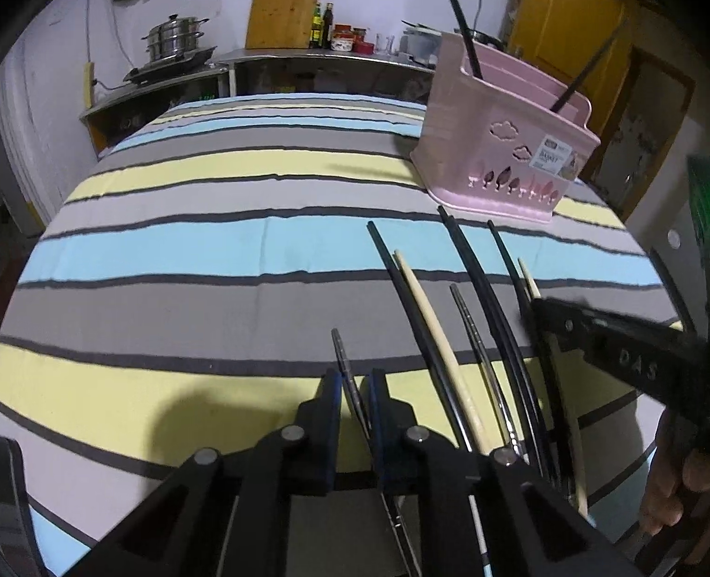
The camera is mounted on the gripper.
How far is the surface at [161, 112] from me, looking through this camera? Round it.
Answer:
85 centimetres
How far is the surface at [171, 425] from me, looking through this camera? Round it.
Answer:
9 centimetres
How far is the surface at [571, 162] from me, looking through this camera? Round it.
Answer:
18 centimetres
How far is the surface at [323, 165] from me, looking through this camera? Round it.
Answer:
22 centimetres
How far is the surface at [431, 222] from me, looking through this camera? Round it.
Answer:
19 centimetres
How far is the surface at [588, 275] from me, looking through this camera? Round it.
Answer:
19 centimetres
